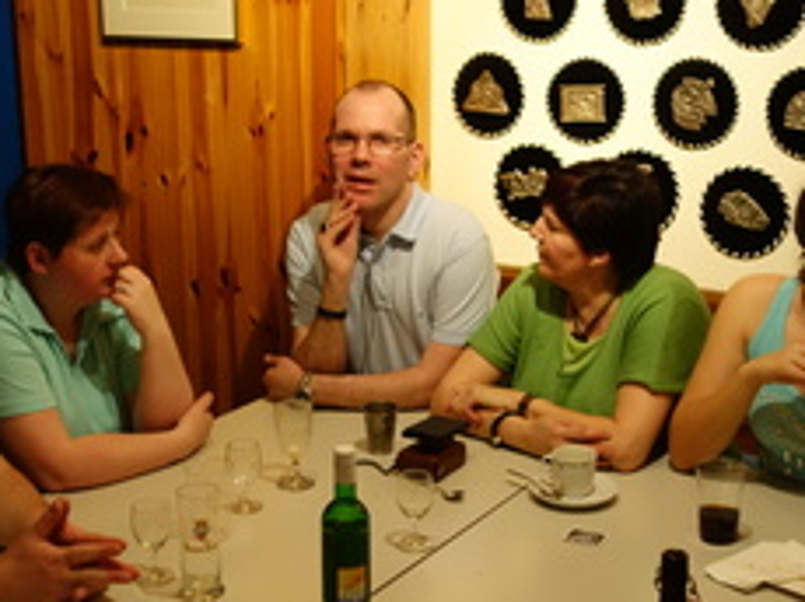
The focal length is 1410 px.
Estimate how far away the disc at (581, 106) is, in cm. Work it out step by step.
Edges: (585, 59), (585, 143)
Real size ≈ 18.0 cm
Size in pixels = 143 − 59 = 84 px
Depth = focal length × real size ÷ size in pixels = 1410 × 18.0 ÷ 84 = 302.1 cm
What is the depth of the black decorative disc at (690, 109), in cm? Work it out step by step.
Edges: (695, 59), (695, 148)
Real size ≈ 19.0 cm
Size in pixels = 148 − 59 = 89 px
Depth = focal length × real size ÷ size in pixels = 1410 × 19.0 ÷ 89 = 301.0 cm
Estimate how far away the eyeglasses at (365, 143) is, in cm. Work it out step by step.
Edges: (329, 143), (411, 143)
Real size ≈ 15.7 cm
Size in pixels = 411 − 329 = 82 px
Depth = focal length × real size ÷ size in pixels = 1410 × 15.7 ÷ 82 = 270.0 cm
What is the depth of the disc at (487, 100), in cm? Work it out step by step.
Edges: (487, 53), (487, 137)
Real size ≈ 19.1 cm
Size in pixels = 137 − 53 = 84 px
Depth = focal length × real size ÷ size in pixels = 1410 × 19.1 ÷ 84 = 320.6 cm
